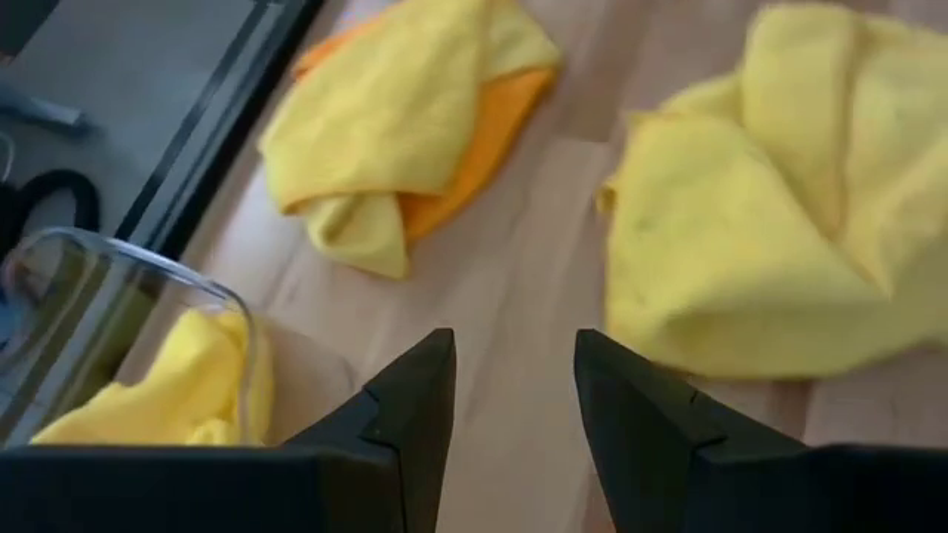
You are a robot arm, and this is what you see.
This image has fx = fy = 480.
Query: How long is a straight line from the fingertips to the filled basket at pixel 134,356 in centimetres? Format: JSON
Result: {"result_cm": 34.4}
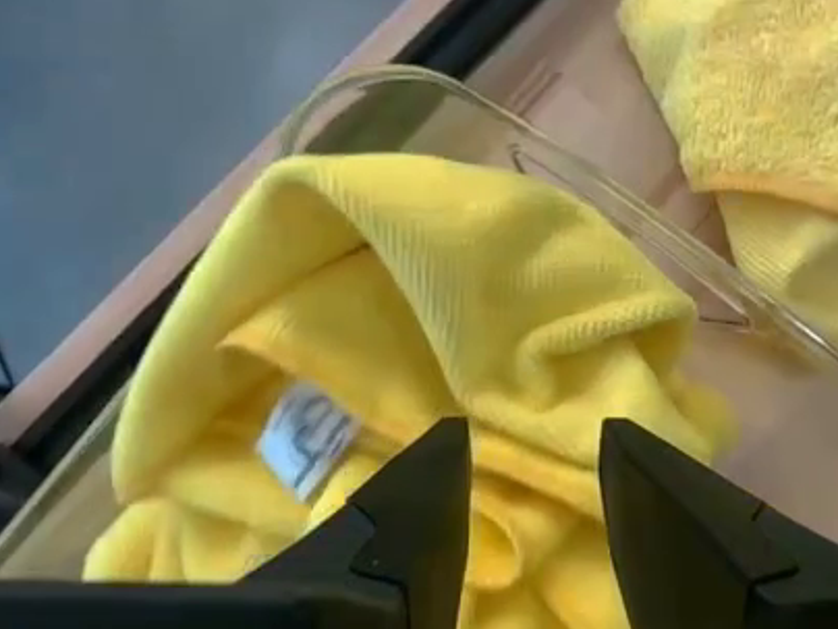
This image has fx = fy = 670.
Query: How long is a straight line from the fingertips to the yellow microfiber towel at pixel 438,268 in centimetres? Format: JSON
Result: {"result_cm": 6.3}
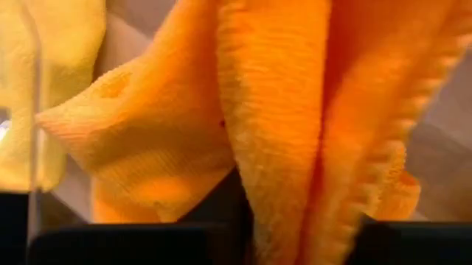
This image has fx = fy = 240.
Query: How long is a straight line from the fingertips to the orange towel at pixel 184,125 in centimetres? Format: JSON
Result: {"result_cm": 4.2}
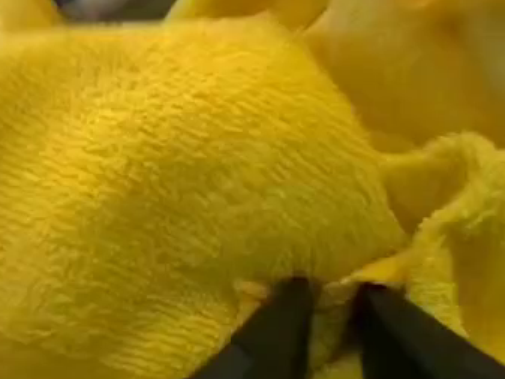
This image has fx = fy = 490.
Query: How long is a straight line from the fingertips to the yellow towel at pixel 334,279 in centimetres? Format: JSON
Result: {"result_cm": 1.1}
